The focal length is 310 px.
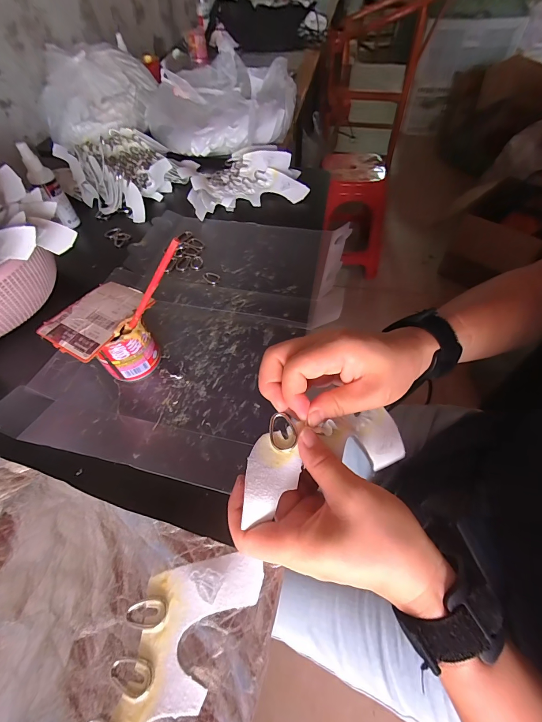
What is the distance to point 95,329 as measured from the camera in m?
0.329

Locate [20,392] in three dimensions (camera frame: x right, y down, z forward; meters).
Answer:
(-0.285, 0.035, 0.356)

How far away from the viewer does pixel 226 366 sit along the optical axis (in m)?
0.380

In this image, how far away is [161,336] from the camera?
412 mm

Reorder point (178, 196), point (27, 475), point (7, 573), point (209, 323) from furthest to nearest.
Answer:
point (178, 196), point (209, 323), point (27, 475), point (7, 573)

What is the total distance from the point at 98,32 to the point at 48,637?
4.496 feet

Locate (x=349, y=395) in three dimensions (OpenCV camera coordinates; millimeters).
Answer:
(55, 24, 221)

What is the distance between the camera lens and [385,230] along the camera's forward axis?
169.3cm

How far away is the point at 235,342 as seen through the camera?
399mm

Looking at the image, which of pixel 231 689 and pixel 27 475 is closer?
pixel 231 689

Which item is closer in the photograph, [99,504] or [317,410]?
[317,410]

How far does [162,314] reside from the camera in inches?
17.08

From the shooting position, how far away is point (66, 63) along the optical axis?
68.7cm

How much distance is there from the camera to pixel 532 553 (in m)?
0.237

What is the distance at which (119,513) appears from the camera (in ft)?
0.944

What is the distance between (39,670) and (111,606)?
0.057m

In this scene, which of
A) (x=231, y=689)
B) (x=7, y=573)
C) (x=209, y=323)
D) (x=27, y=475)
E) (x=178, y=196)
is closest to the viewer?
(x=231, y=689)

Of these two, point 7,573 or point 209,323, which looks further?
point 209,323

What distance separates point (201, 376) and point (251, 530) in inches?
8.33

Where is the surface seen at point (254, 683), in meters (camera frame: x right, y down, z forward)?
(-0.011, 0.225, 0.219)

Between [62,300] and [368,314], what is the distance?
1217 millimetres

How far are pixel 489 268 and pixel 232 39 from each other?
1394 mm

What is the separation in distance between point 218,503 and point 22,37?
107.3 cm
